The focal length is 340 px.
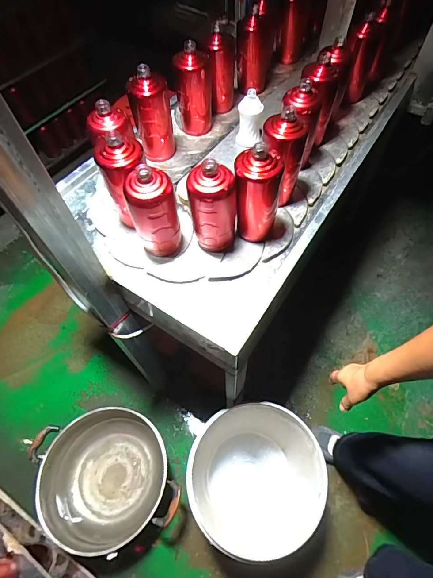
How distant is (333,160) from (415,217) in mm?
1049

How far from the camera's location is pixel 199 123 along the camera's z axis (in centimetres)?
88.8

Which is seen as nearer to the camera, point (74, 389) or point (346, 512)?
point (346, 512)

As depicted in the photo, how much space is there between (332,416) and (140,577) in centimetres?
74.5

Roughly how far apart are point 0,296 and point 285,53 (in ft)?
4.97

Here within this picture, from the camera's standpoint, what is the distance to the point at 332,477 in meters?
1.07

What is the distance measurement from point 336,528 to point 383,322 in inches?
28.86

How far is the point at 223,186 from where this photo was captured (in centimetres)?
54.0

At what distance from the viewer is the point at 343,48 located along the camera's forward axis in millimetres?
779

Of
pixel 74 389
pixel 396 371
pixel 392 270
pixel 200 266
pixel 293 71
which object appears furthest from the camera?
pixel 392 270

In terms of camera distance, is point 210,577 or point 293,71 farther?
point 293,71

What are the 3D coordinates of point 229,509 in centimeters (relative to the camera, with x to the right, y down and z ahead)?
(4.0, 62.7, 98.9)

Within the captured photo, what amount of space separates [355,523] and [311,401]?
35.6 cm

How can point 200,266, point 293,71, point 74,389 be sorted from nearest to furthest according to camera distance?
point 200,266 < point 293,71 < point 74,389

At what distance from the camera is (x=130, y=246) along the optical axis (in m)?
0.69

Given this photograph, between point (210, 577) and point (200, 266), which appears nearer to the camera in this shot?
point (200, 266)

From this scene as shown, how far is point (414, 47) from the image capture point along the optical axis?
1.03m

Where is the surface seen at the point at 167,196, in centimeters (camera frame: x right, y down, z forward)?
(-7.9, -15.0, 54.7)

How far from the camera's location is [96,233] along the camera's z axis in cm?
71.2

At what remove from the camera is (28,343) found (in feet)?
4.54

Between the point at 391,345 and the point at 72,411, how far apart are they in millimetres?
1196

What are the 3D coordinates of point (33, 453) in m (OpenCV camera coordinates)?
(-0.498, 0.447, 0.961)

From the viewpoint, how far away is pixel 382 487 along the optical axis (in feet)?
2.52
